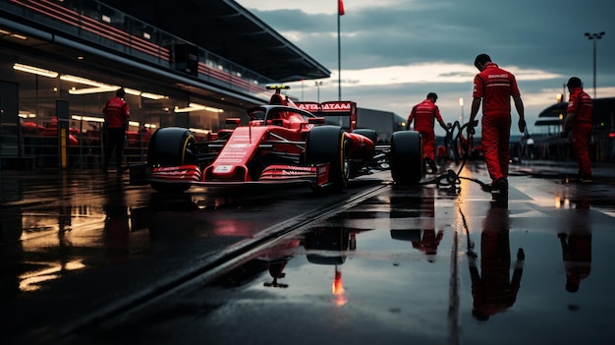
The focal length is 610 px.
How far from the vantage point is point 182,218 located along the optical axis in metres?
5.46

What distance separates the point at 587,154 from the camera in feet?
37.9

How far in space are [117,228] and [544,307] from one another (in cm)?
340

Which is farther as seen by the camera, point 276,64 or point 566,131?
point 276,64

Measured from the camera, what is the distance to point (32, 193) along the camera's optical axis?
8711 millimetres

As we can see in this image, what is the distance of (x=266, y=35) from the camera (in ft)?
118

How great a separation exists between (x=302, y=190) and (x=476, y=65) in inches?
126

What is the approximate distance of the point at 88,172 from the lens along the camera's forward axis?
1717 centimetres

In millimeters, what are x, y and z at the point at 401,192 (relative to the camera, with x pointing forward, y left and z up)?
(8898, -1359, -285)

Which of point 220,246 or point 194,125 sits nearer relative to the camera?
point 220,246

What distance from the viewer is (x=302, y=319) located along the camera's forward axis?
2342mm

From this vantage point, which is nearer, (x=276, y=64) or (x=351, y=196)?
(x=351, y=196)

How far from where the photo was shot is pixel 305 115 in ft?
32.8

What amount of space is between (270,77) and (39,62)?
31.6m

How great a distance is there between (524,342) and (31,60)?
19113 millimetres

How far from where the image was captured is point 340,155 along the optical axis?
7.95 metres

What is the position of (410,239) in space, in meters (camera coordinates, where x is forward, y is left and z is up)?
(4.29, -0.72, -0.47)

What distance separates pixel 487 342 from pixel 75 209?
203 inches

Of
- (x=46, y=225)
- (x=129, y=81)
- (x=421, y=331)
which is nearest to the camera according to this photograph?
(x=421, y=331)

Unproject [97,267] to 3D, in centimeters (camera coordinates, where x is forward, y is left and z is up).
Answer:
(328, 112, -51)

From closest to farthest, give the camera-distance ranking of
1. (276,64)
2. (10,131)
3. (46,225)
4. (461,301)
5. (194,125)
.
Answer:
(461,301) → (46,225) → (10,131) → (194,125) → (276,64)

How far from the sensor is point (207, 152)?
9.23 meters

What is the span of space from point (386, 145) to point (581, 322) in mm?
10217
